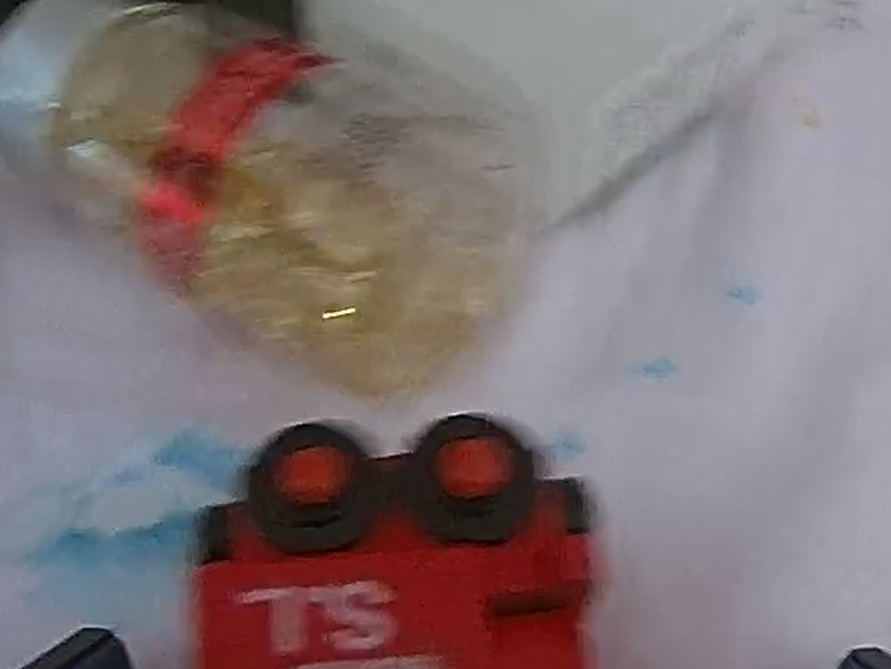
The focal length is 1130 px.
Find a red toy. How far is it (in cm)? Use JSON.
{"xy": [389, 659], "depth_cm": 12.5}
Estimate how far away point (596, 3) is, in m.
0.187
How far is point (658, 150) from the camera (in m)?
0.215
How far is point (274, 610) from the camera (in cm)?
12.9
